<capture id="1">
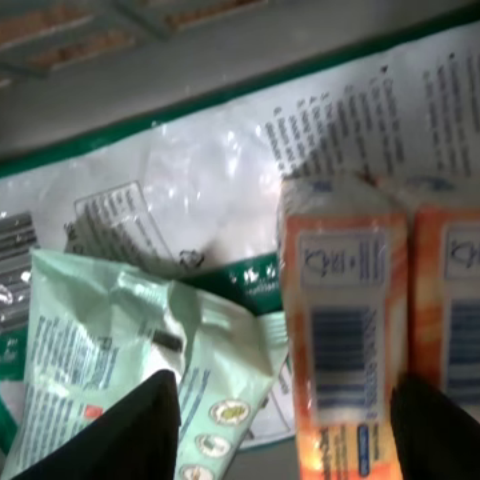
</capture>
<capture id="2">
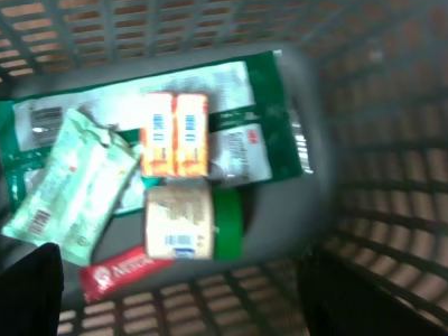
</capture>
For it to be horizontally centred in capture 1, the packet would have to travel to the left.
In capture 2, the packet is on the left.
